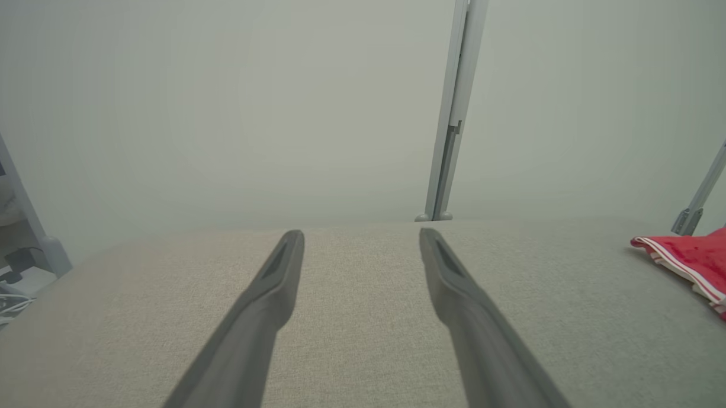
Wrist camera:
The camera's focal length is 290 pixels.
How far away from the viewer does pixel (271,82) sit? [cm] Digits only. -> 64.0
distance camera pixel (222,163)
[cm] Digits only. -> 68.3
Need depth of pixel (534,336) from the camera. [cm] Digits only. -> 28.4
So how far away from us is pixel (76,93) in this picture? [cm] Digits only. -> 57.2
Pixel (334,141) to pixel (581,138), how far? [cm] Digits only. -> 71.0
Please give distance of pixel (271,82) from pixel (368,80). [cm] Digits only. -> 21.5
